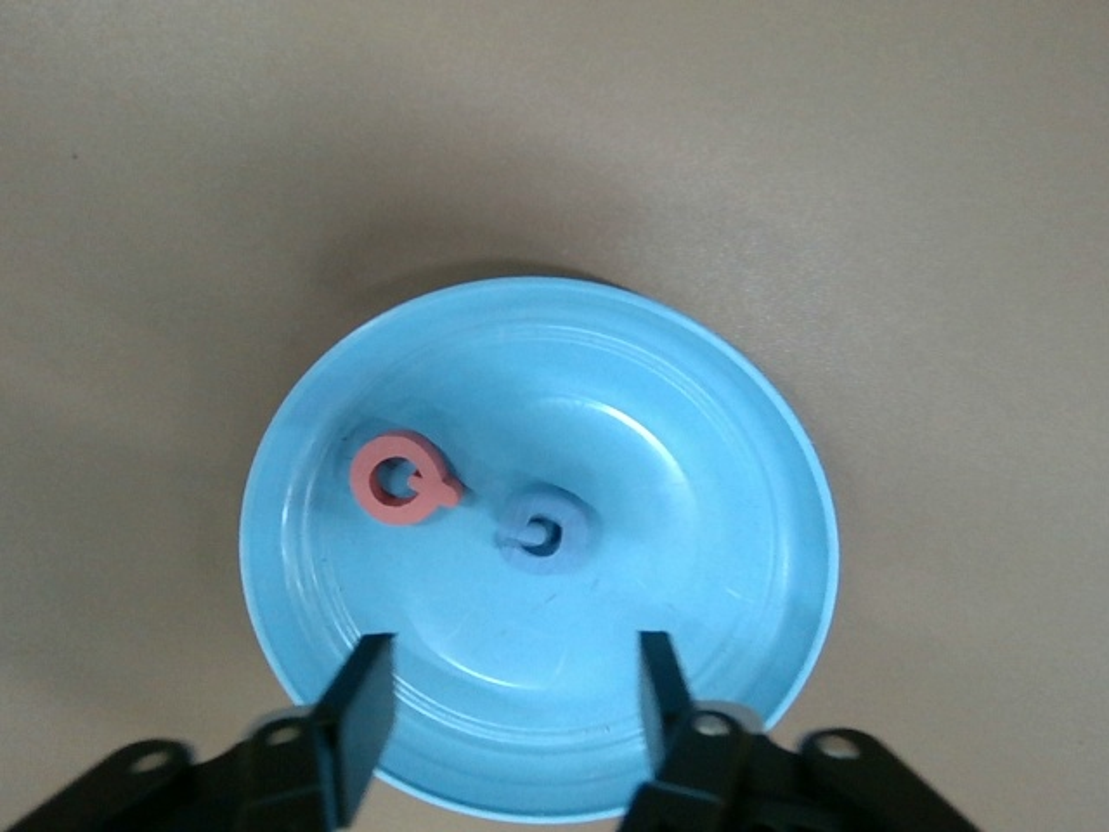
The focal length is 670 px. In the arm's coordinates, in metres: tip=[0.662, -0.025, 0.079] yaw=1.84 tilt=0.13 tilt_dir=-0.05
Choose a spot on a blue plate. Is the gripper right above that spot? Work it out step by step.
Blue plate: at (579, 406)
Where the gripper would land: (533, 541)
Offset right in the image ≈ 0.016 m
Offset up in the image ≈ 0.047 m
Image right, in the arm's axes = (cos(yaw), sin(yaw)) = (cos(1.84), sin(1.84)) = (-0.266, 0.964)
Image up, in the arm's axes = (-sin(yaw), cos(yaw)) = (-0.964, -0.266)
Move = offset right * image right + offset up * image up = 0.016 * (-0.266, 0.964) + 0.047 * (-0.964, -0.266) = (-0.050, 0.003) m
New position = tip + move = (0.662, -0.025) + (-0.050, 0.003) = (0.612, -0.022) m
Distance to move = sqrt((-0.050)^2 + 0.003^2) = 0.050 m
Lined up (within 0.02 m)? 0.050 >= 0.02, so no
